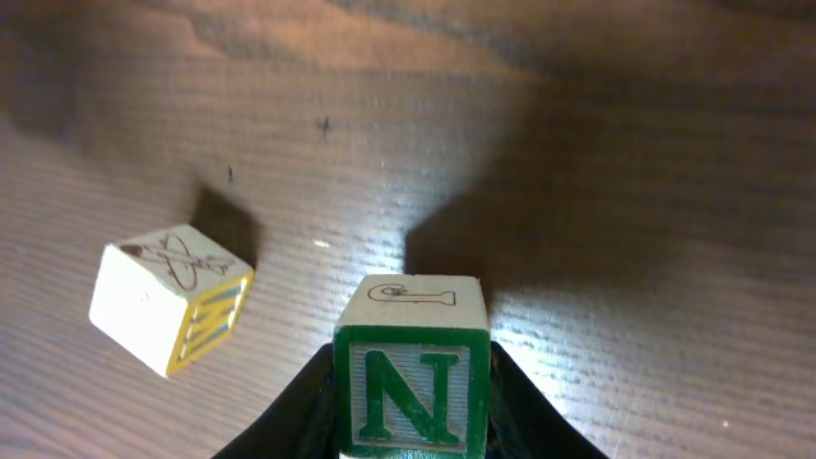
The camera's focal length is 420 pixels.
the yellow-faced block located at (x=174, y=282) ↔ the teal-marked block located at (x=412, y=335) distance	3.0 inches.
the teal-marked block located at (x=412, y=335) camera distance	3.0 inches.
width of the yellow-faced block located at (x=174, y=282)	1.8 inches.
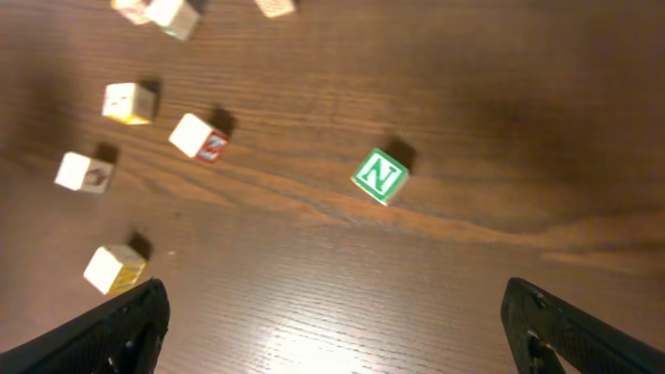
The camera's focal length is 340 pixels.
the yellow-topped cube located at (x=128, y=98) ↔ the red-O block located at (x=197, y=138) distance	3.5 inches.
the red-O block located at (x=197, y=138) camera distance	11.1 inches.
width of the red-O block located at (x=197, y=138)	1.7 inches.
